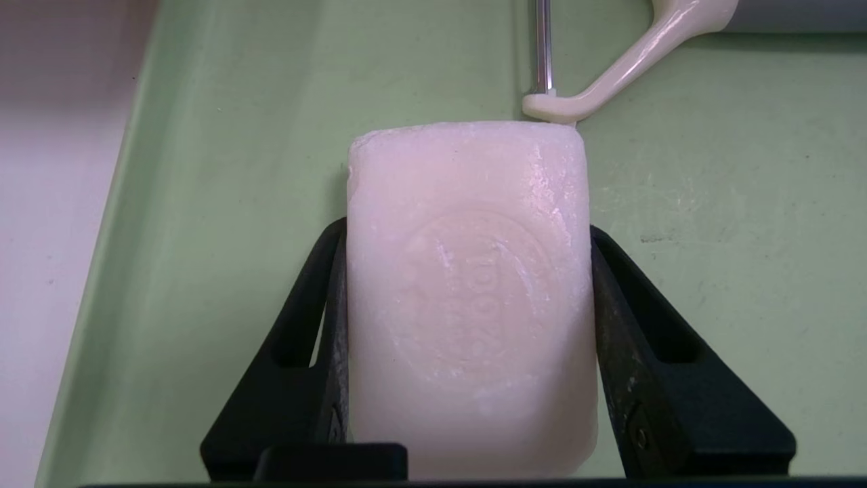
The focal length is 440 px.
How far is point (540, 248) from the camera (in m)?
0.106
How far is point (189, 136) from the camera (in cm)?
13.4
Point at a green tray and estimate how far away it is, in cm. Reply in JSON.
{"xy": [727, 143], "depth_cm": 13.0}
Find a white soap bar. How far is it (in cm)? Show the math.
Location: (474, 343)
Edge pixels: (349, 303), (592, 297)
Size in pixels = sqrt((592 - 349)^2 + (303 - 297)^2) = 243 px
Actual size: about 6.0 cm
Depth = focal length * actual size / size in pixels = 440 * 6.0 / 243 = 10.9 cm
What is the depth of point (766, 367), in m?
0.125
